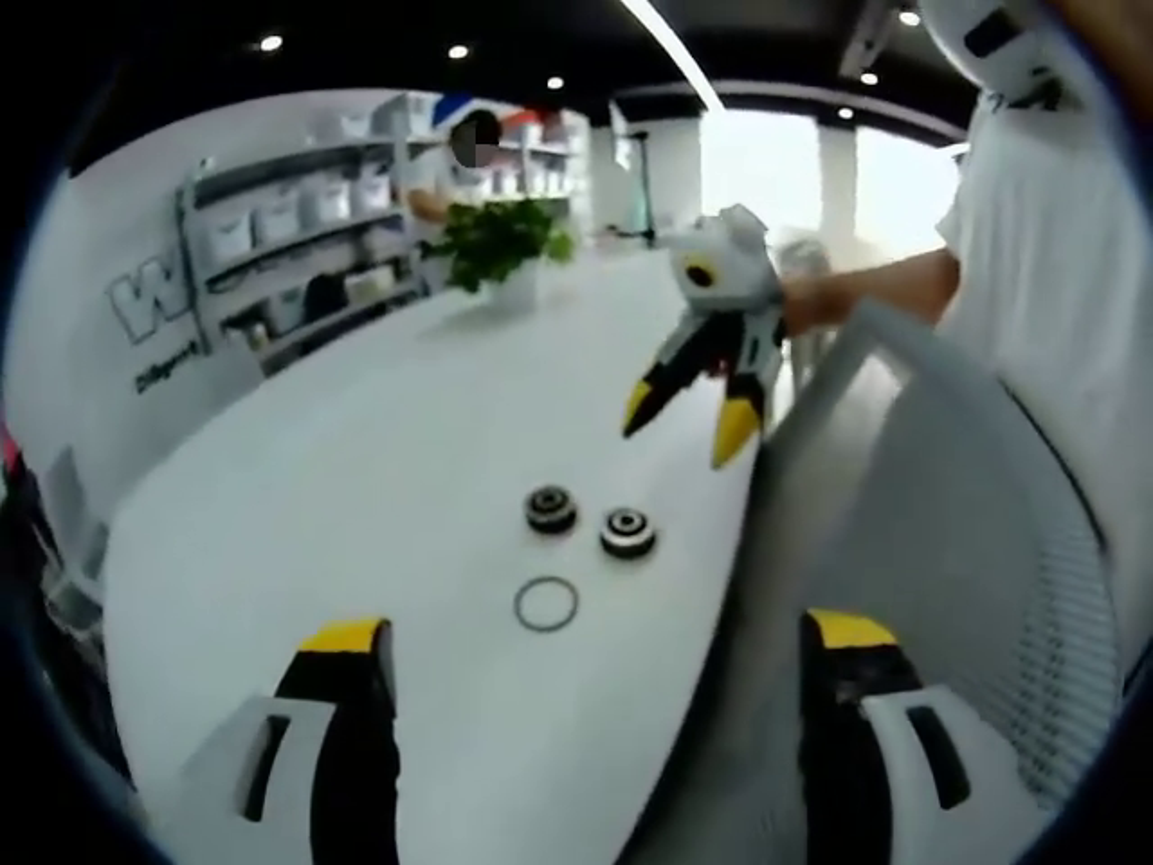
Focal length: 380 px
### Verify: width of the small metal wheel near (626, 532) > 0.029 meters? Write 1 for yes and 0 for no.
1

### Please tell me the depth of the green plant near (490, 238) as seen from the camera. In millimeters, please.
761

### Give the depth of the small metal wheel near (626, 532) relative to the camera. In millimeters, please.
273

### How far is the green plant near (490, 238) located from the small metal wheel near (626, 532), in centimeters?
76.1

